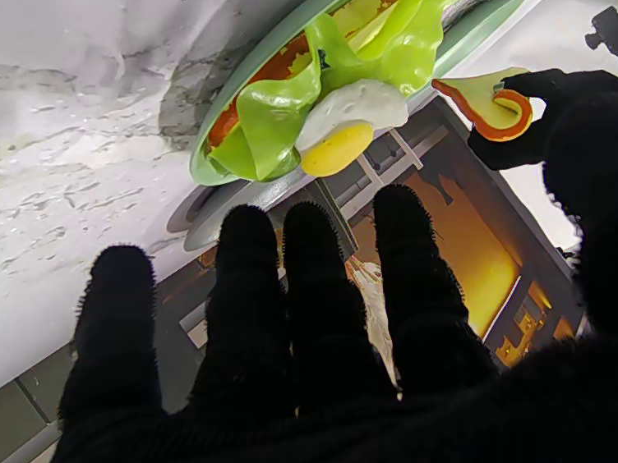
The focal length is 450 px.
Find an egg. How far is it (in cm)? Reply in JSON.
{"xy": [363, 108], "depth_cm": 22.5}
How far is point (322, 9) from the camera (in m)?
0.162
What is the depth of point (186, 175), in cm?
27.9
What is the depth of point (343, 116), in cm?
21.8
